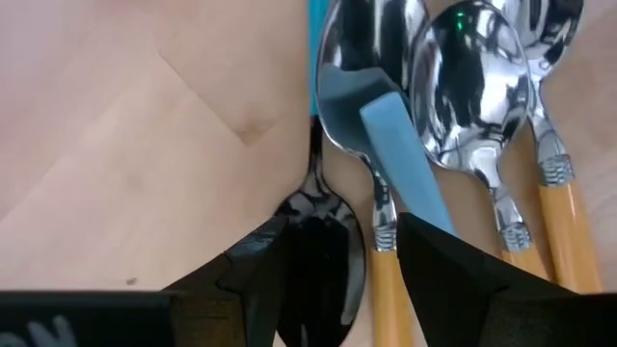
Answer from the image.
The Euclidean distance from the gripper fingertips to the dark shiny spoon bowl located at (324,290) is 0.026 m.
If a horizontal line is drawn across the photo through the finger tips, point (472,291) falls below it.
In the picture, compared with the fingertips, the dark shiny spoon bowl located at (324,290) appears lower.
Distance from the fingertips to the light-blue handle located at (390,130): 0.039 m.
